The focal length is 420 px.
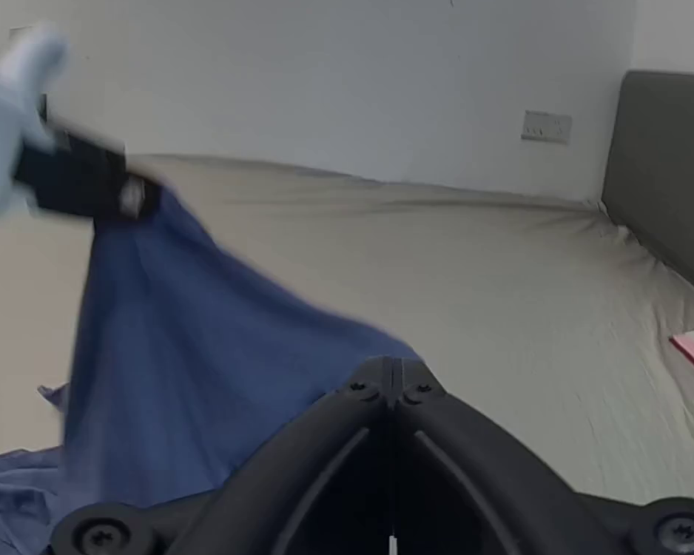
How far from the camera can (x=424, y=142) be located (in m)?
1.330

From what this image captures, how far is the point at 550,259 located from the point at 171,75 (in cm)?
137.0

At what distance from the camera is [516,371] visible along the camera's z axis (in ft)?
1.939

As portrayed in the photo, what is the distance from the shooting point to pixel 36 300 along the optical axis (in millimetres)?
633

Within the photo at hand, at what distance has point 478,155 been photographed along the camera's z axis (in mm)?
1326

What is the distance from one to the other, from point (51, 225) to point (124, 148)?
0.716 metres

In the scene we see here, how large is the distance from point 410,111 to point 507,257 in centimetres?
63.6

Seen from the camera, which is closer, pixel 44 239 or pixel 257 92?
pixel 44 239

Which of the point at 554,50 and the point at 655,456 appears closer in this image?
the point at 655,456

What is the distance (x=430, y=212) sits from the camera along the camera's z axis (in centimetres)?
115.7

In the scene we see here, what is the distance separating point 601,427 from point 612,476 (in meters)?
0.085

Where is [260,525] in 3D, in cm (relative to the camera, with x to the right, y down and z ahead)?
(-1.4, 4.0, 6.0)

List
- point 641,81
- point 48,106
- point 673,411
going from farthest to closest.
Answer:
point 48,106 > point 641,81 > point 673,411

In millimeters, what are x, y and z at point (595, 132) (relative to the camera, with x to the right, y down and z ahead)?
(865, -474, 1225)

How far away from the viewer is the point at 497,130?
1277 millimetres

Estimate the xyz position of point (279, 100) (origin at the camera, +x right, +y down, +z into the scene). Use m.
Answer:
(-0.238, -0.585, 1.319)

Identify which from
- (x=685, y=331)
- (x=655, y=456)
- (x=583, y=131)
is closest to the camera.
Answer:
(x=655, y=456)

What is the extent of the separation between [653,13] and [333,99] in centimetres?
112.9

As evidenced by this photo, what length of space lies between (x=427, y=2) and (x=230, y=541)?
1405 millimetres

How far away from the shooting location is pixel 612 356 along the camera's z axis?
0.604m

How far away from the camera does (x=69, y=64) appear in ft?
4.373

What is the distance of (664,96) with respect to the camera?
2.862 feet

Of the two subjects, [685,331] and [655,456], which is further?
[685,331]
